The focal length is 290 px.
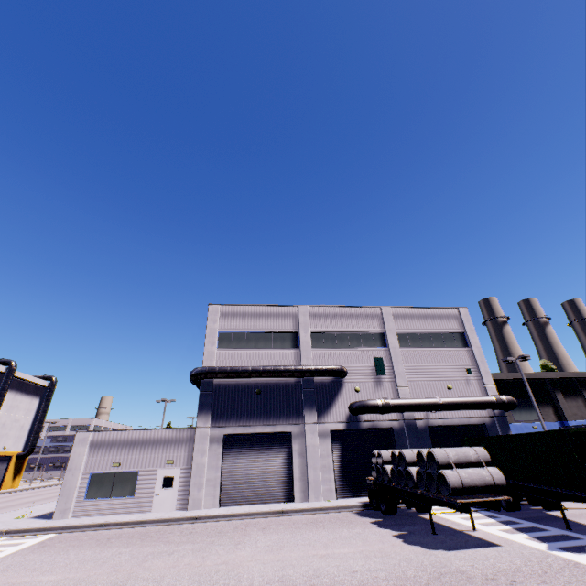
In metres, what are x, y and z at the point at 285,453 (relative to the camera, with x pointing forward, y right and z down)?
(21.62, -0.57, 11.86)

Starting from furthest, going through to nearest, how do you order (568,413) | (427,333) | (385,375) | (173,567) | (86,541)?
(568,413) > (427,333) > (385,375) > (86,541) > (173,567)

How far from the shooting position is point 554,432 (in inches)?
480

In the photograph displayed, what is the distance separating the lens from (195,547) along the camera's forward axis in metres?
12.2

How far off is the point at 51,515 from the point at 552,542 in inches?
1105

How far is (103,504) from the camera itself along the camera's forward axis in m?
18.8

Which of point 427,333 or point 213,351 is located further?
point 427,333

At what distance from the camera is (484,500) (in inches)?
456

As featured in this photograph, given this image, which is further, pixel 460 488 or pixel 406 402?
pixel 406 402

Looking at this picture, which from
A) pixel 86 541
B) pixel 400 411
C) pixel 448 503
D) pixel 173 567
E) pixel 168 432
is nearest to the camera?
pixel 173 567

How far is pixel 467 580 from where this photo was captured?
8.05 metres

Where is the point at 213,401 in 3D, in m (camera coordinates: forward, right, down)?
(22.48, -6.08, 8.33)

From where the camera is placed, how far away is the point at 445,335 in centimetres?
2773

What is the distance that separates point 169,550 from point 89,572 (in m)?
2.90

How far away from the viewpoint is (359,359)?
25469 millimetres

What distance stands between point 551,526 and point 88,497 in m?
25.4

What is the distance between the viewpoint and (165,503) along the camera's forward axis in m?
19.2

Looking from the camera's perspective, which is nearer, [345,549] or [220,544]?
[345,549]

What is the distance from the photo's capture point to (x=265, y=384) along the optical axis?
77.3ft

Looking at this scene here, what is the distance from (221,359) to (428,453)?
1654 cm

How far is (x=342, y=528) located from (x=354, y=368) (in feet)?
40.8

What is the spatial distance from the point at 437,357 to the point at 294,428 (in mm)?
14265

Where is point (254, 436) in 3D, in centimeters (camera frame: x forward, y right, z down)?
(2197, -292, 1074)
